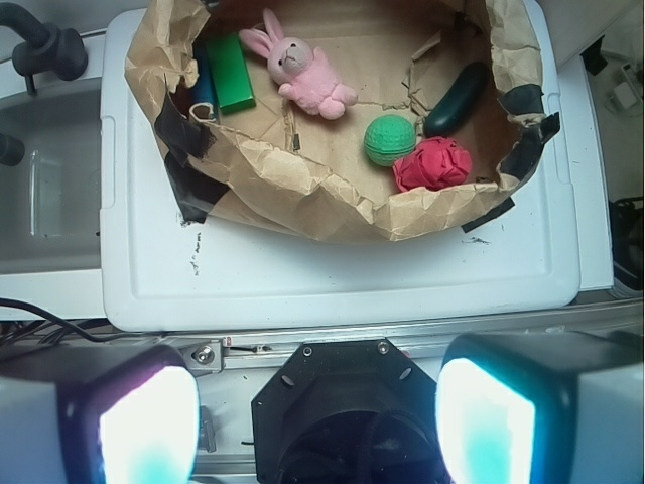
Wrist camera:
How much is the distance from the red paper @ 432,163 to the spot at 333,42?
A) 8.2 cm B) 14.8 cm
B)
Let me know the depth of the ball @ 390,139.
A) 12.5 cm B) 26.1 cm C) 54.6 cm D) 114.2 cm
B)
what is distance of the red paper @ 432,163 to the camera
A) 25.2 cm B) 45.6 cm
A)
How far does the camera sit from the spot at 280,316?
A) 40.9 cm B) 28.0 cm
B)
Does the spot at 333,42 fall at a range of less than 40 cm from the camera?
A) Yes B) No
A)
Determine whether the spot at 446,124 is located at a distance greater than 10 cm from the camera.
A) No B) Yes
B)
